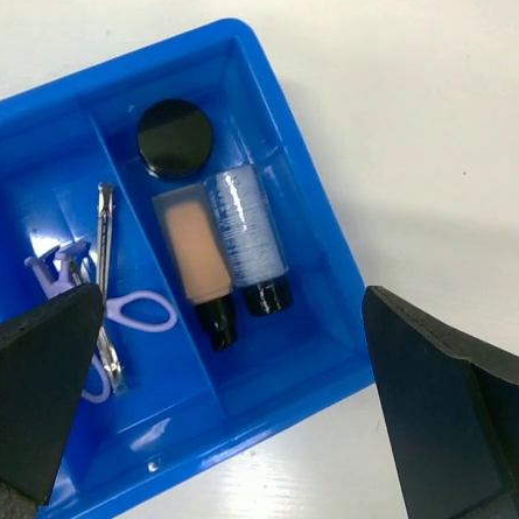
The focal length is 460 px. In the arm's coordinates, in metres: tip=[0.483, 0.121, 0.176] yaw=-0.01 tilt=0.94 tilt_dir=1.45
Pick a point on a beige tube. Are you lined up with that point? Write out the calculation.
Beige tube: at (193, 257)
Spot straight below the gripper: (209, 280)
Error right in the image ~ -0.009 m
Error up in the image ~ 0.014 m
Image right, in the arm's axes = (cos(yaw), sin(yaw)) = (cos(-0.01), sin(-0.01)) = (1.000, -0.010)
Image up, in the arm's axes = (-sin(yaw), cos(yaw)) = (0.010, 1.000)
Move = error right * image right + error up * image up = -0.009 * (1.000, -0.010) + 0.014 * (0.010, 1.000) = (-0.009, 0.014) m
Goal = tip + move = (0.483, 0.121) + (-0.009, 0.014) = (0.474, 0.135) m
Distance to move = sqrt((-0.009)**2 + 0.014**2) = 0.017 m
Lined up (within 0.02 m)? 0.017 < 0.02, so yes
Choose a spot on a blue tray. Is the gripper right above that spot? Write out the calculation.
Blue tray: at (267, 373)
Spot straight below the gripper: (209, 280)
Error right in the image ~ 0.038 m
Error up in the image ~ -0.059 m
Image right, in the arm's axes = (cos(yaw), sin(yaw)) = (cos(-0.01), sin(-0.01)) = (1.000, -0.010)
Image up, in the arm's axes = (-sin(yaw), cos(yaw)) = (0.010, 1.000)
Move = error right * image right + error up * image up = 0.038 * (1.000, -0.010) + (-0.059) * (0.010, 1.000) = (0.037, -0.059) m
Goal = tip + move = (0.483, 0.121) + (0.037, -0.059) = (0.520, 0.062) m
Distance to move = sqrt(0.037**2 + (-0.059)**2) = 0.070 m
Lined up (within 0.02 m)? 0.070 >= 0.02, so no
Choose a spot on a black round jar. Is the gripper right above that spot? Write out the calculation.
Black round jar: at (175, 138)
Spot straight below the gripper: (209, 280)
Error right in the image ~ -0.020 m
Error up in the image ~ 0.083 m
Image right, in the arm's axes = (cos(yaw), sin(yaw)) = (cos(-0.01), sin(-0.01)) = (1.000, -0.010)
Image up, in the arm's axes = (-sin(yaw), cos(yaw)) = (0.010, 1.000)
Move = error right * image right + error up * image up = -0.020 * (1.000, -0.010) + 0.083 * (0.010, 1.000) = (-0.019, 0.083) m
Goal = tip + move = (0.483, 0.121) + (-0.019, 0.083) = (0.464, 0.204) m
Distance to move = sqrt((-0.019)**2 + 0.083**2) = 0.085 m
Lined up (within 0.02 m)? 0.085 >= 0.02, so no
